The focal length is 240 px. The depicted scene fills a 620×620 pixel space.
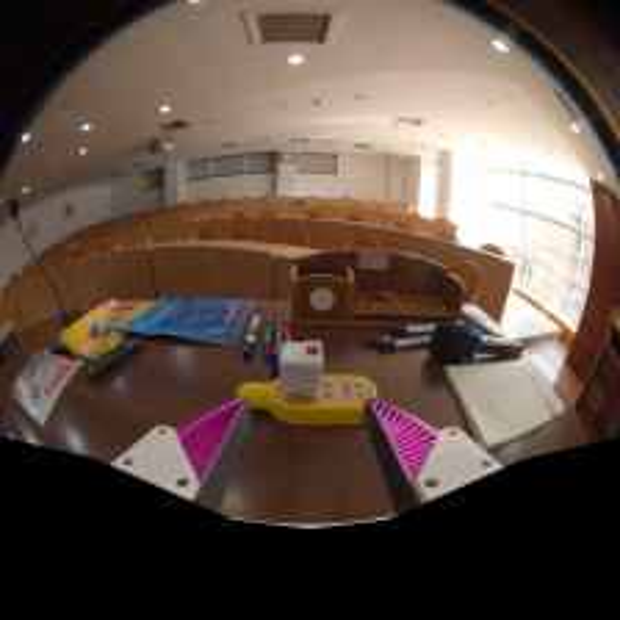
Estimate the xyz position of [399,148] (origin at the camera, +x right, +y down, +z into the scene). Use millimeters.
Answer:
(2046, -3679, 4339)

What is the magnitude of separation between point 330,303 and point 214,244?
1.94 metres

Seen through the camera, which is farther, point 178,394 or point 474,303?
point 474,303

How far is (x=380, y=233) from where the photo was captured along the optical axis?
8.210 feet

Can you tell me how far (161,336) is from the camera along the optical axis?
17.64 inches

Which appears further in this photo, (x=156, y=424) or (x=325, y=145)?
(x=325, y=145)

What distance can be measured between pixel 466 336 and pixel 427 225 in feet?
11.27

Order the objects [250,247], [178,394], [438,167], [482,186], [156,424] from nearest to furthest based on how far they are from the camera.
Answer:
[156,424], [178,394], [250,247], [482,186], [438,167]

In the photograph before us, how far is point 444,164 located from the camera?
411.5 cm

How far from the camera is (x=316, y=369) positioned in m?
0.25

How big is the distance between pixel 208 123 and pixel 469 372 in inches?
159.19

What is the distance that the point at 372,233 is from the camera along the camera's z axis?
255.2 cm

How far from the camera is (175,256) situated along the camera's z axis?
2.21m

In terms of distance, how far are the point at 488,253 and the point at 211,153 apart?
20.868ft

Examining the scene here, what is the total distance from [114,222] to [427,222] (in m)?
6.86

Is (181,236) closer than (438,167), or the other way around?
(181,236)

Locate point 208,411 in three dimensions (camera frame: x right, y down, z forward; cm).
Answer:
(-13.9, 14.0, 29.0)

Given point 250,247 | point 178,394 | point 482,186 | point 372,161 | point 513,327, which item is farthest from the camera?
point 372,161

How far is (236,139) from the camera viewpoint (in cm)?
392.7

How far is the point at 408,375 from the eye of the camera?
1.216 ft

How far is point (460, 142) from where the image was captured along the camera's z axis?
273.7 centimetres

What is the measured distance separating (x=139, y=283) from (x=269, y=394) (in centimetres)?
299.3

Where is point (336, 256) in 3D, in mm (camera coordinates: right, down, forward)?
(60, -124, 554)
